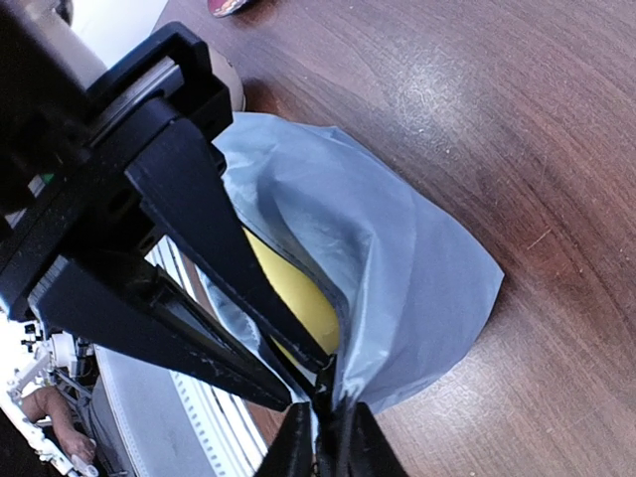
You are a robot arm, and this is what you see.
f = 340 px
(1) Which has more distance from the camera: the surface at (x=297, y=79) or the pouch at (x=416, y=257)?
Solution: surface at (x=297, y=79)
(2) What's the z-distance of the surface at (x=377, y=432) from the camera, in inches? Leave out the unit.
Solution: 2.8
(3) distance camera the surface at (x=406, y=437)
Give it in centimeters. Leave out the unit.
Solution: 18.6
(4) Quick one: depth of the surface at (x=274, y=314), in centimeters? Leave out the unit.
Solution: 8.6
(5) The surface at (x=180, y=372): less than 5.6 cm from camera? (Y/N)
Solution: N
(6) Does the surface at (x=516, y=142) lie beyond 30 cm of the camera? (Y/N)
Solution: N
